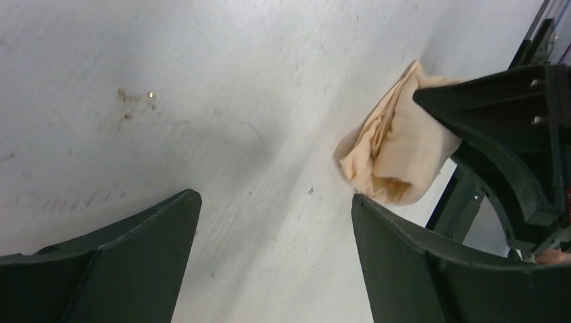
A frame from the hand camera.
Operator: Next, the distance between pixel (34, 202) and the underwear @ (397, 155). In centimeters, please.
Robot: Approximately 19.8 centimeters.
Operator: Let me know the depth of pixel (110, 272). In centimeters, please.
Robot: I'd say 7.5 centimeters.
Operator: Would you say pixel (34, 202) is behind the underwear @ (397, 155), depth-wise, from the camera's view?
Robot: No
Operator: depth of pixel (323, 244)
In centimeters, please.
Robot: Depth: 23.8 centimeters.
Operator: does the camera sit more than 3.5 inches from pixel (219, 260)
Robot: Yes
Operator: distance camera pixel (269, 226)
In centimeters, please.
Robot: That's 19.4 centimeters.
